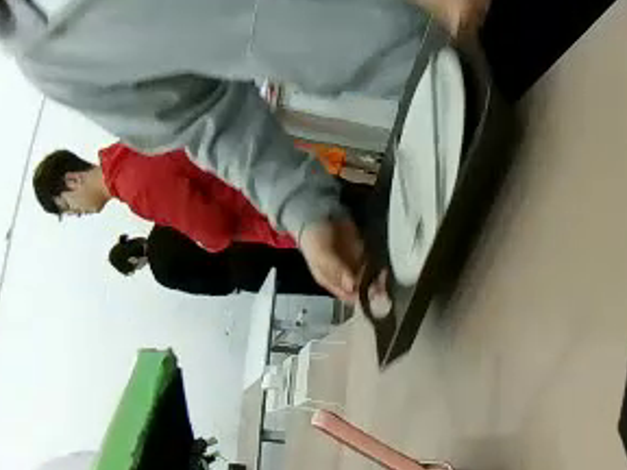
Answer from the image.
- is pixel (530,418) further away than 50 centimetres from cam
True or false?
- true
- What depth does the camera see pixel (1,297) at, in centimeters? Reply in plain English.
- Somewhere near 486.8 centimetres.
- Which of pixel (575,403) and pixel (421,412) is at the front, depth-wise? Reply in plain English.
- It's pixel (575,403).
